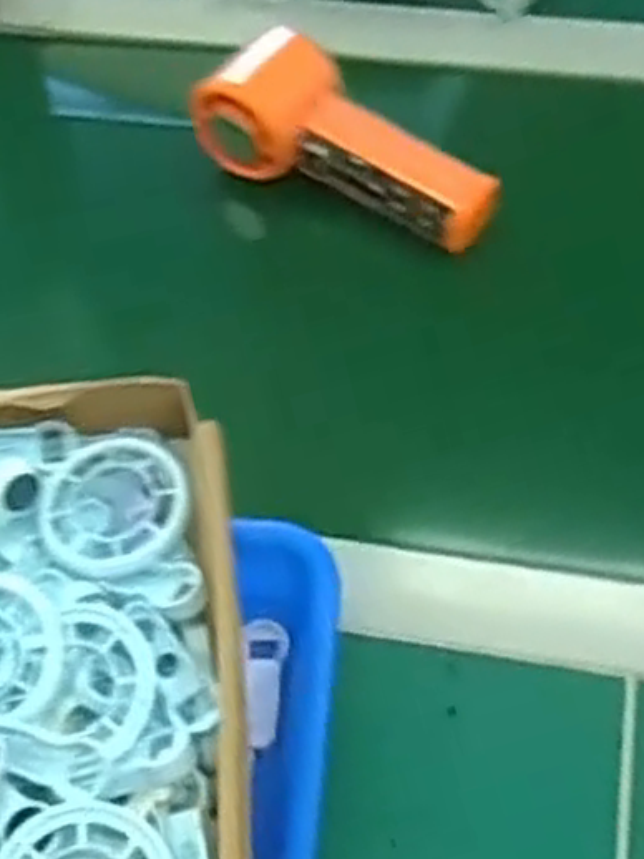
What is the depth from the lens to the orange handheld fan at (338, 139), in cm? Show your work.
Edges: (217, 67), (465, 252)
Physical span parallel to the image plane: about 15.7 cm
Span in pixels = sqrt((465 - 217)^2 + (252 - 67)^2) = 309 px
Focal length: about 1220 px
Distance from the camera = focal length * physical span / span in pixels = 1220 * 15.7 / 309 = 62.0 cm
